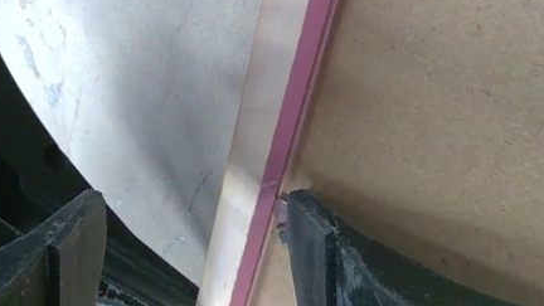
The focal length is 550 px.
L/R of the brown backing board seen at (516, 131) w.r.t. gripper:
Right.
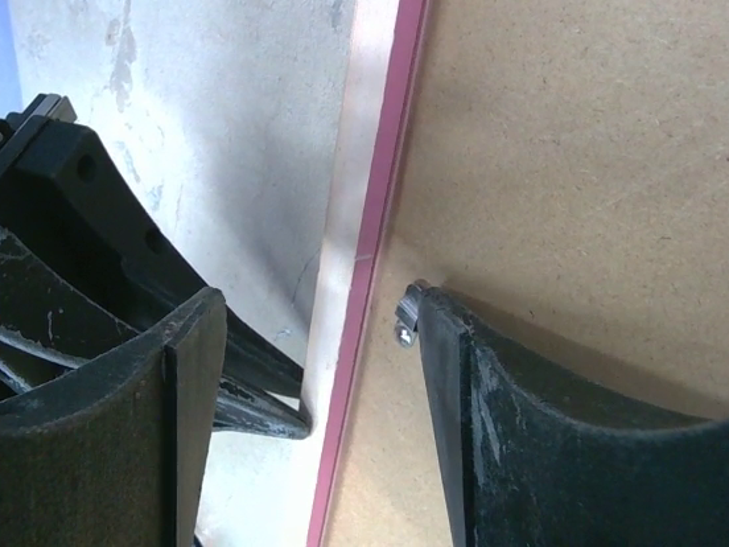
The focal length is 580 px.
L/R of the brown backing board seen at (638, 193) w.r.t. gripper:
Right.
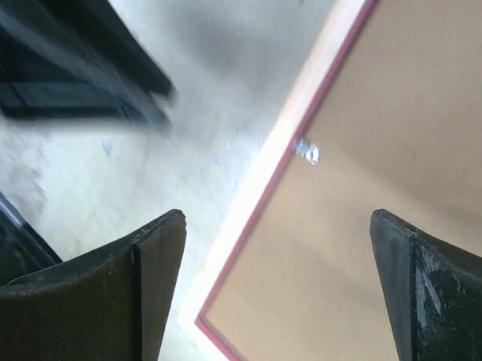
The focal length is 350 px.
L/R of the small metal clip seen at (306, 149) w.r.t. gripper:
Right.
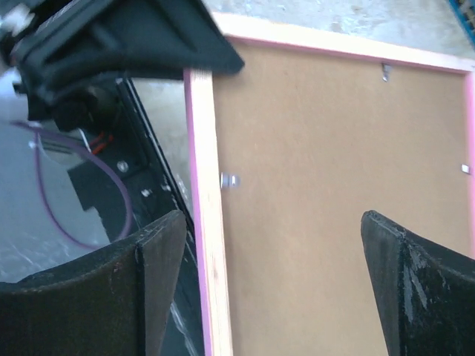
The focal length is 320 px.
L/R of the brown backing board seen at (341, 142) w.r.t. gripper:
Right.
